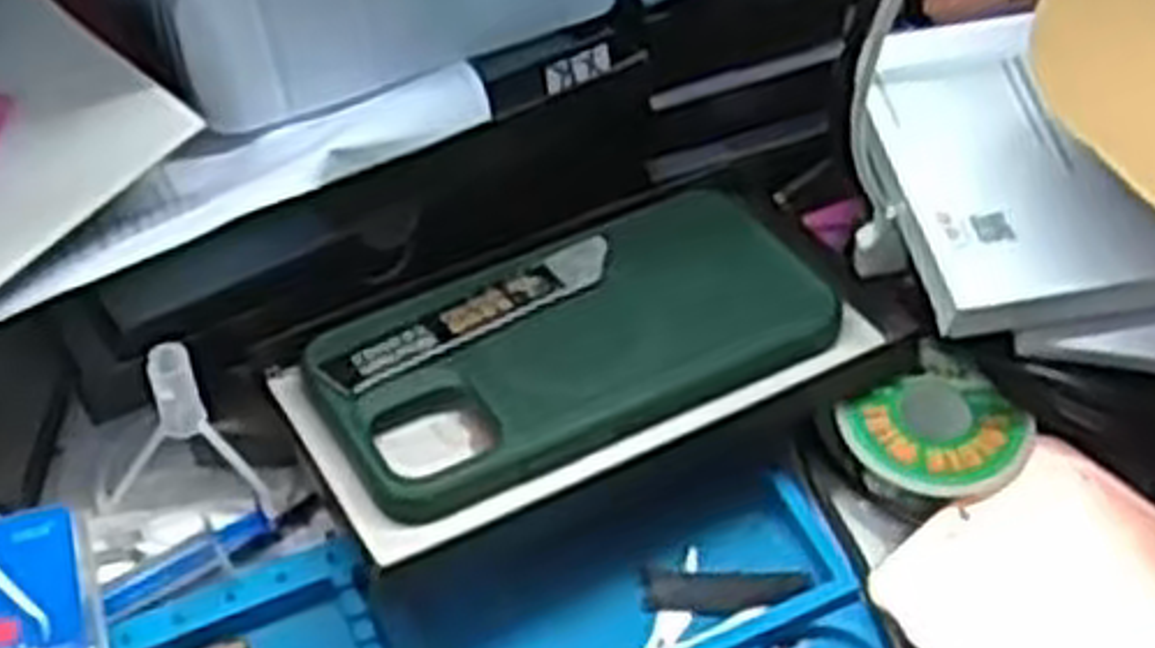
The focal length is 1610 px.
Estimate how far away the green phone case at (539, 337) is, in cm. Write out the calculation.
Endpoints: (337, 443), (796, 248)
Physical size ≈ 14.5 cm
Apparent size = sqrt((796 - 337)^2 + (443 - 248)^2) = 499 px
Distance = focal length * physical size / apparent size = 1610 * 14.5 / 499 = 46.8 cm
